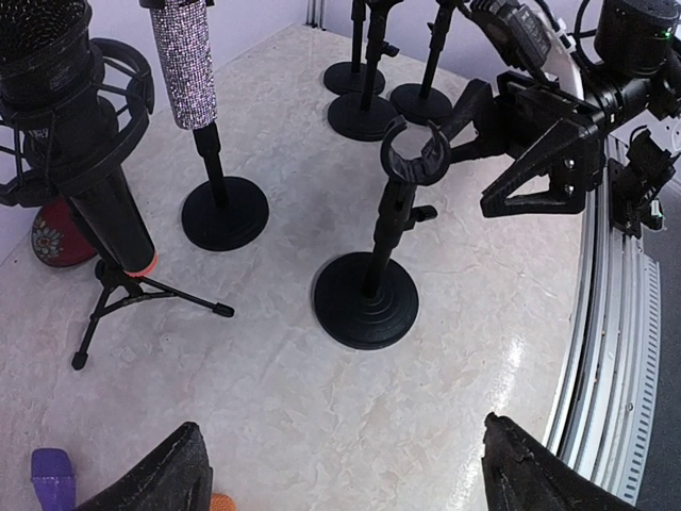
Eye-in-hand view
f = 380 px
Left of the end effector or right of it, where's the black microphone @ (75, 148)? Left.
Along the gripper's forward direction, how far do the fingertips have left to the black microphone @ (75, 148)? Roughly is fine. 7 cm.
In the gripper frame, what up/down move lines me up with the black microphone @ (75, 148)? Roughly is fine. Up by 7 cm.
